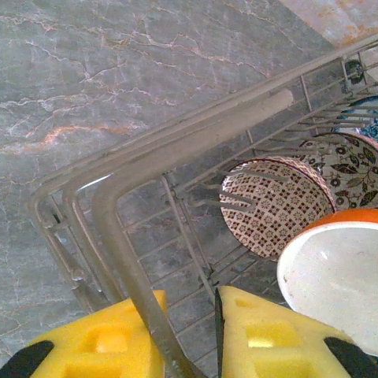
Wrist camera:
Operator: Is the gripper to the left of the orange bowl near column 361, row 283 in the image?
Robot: Yes.
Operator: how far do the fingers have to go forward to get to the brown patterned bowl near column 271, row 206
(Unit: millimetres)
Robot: 210 millimeters.
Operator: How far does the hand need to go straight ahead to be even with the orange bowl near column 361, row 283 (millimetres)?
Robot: About 108 millimeters, forward only.
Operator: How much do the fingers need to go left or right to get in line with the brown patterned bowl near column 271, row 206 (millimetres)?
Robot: 76 millimeters right, roughly.
